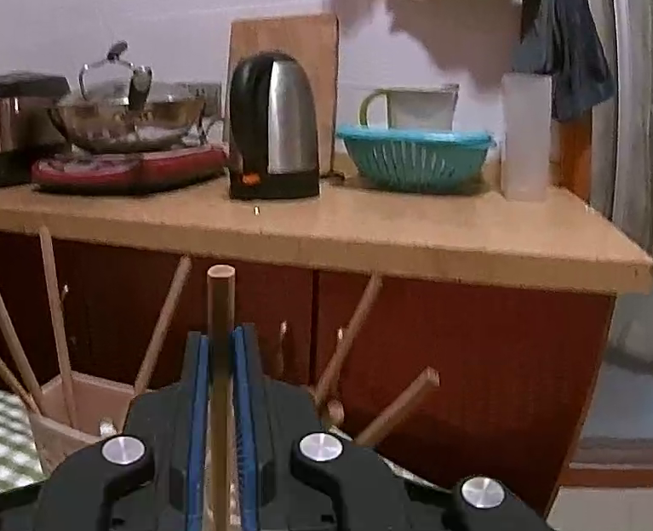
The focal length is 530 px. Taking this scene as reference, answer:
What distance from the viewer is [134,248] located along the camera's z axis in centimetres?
68.3

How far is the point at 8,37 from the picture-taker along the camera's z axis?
50.01 inches

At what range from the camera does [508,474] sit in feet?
2.114

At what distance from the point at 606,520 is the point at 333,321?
1.200 metres

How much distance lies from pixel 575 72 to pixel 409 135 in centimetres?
40.2

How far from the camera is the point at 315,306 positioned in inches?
25.36

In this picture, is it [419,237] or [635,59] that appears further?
[635,59]

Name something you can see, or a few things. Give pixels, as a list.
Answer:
- basket (78, 423)

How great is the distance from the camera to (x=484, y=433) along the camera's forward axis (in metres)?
0.636

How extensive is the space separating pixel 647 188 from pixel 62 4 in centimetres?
170.5

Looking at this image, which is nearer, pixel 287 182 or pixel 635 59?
pixel 287 182

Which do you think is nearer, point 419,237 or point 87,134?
point 419,237

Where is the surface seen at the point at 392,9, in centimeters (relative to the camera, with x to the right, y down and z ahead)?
(16.2, -54.2, 102.9)

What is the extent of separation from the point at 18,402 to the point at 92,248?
0.836 feet

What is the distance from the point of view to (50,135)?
0.979 meters

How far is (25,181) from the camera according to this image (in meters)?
0.937

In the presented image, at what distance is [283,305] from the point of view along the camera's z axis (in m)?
0.654

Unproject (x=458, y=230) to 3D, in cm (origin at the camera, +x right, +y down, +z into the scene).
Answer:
(16.6, -4.1, 63.8)
